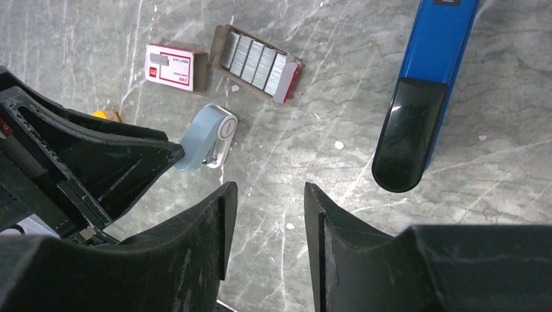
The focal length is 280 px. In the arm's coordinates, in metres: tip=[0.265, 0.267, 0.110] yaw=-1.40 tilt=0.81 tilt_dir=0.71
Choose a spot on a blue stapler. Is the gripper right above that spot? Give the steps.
Blue stapler: at (443, 22)
Where the gripper would land: (333, 154)
Gap right in the picture ~ 0.074 m
Gap up in the picture ~ 0.086 m
Picture right, in the arm's axes = (cos(yaw), sin(yaw)) = (cos(-1.40), sin(-1.40)) = (0.170, -0.985)
Picture up, in the arm's axes = (-sin(yaw), cos(yaw)) = (0.985, 0.170)
Move = gap right * picture right + gap up * picture up = 0.074 * (0.170, -0.985) + 0.086 * (0.985, 0.170) = (0.097, -0.058) m
Goal = tip + move = (0.265, 0.267) + (0.097, -0.058) = (0.362, 0.209) m
Distance to move = sqrt(0.097**2 + (-0.058)**2) = 0.113 m
Lined up (within 0.02 m)? 0.113 >= 0.02, so no
